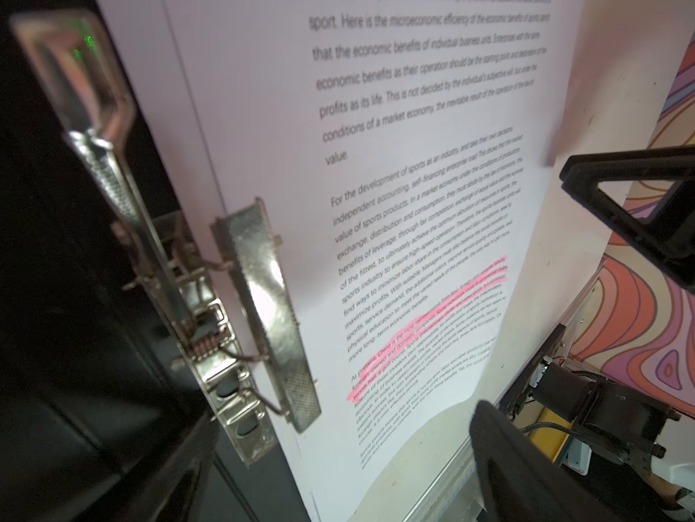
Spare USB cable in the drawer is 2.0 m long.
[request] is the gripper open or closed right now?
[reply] open
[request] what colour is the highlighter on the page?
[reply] The highlighter marks are pink.
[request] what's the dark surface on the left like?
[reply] black, with faint lines
[request] 3cm — is the spot at pixel (267, 316) closer than that to the camera? (yes/no)
[reply] no
[request] Which one is less deep in the scene, pixel (392, 329) or pixel (270, 123)?
[reply] pixel (270, 123)
[request] The lever at pixel (113, 172) and pixel (278, 483): which one is nearer to the camera?
[reply] the lever at pixel (113, 172)
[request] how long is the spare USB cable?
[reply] 2.0 m
[request] depth from camera for pixel (238, 90)
[reply] 6.8cm
